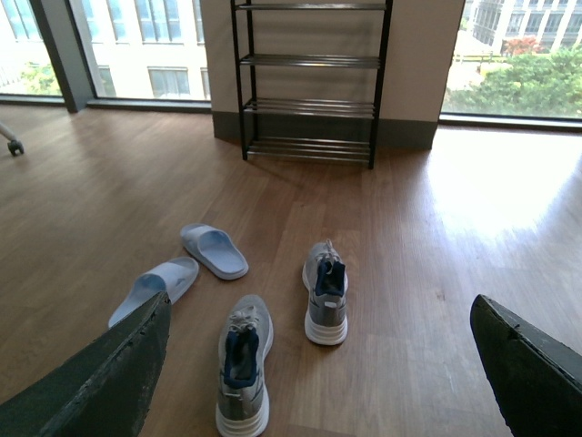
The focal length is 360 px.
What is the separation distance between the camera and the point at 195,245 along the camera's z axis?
35.75 inches

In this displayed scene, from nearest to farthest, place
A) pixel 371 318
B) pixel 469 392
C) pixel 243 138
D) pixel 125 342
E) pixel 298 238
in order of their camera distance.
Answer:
pixel 125 342
pixel 469 392
pixel 371 318
pixel 298 238
pixel 243 138

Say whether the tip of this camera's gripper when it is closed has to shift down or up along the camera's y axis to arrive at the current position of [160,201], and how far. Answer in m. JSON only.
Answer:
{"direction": "up", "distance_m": 0.092}

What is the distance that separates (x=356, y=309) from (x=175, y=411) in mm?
399

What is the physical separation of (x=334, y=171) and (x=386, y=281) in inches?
24.27

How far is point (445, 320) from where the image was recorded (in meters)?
0.75

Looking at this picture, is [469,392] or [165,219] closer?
[469,392]

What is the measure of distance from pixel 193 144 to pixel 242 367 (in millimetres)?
1280

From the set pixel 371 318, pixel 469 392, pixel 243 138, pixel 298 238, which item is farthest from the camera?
pixel 243 138

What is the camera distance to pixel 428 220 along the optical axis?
1.07m

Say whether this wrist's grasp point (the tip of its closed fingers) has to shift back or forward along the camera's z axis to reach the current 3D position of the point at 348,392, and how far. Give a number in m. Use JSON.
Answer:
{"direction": "forward", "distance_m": 0.527}

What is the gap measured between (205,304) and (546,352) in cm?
78.0

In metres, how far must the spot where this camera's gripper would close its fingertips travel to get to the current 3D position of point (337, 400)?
0.59

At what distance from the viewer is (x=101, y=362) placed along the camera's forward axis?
7.1 centimetres

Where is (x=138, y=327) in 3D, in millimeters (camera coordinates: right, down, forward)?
(-35, 24, 82)

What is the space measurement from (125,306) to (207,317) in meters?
0.17

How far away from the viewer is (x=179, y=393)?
24.89 inches

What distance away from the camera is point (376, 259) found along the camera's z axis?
36.18 inches

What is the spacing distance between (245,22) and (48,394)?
150.0cm

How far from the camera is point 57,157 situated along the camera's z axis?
4.954 feet

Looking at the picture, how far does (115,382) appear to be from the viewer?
7.3 cm

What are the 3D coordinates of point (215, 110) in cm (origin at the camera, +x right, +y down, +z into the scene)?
(-33.5, -49.3, 159.1)

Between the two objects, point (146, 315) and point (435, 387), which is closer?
point (146, 315)

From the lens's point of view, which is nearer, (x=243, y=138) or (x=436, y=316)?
(x=436, y=316)

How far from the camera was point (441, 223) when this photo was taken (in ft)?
3.49

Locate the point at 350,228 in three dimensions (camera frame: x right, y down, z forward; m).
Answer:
(0.170, 0.015, 1.042)

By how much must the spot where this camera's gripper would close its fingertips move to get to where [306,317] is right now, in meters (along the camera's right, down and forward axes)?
(0.023, 0.163, 0.612)
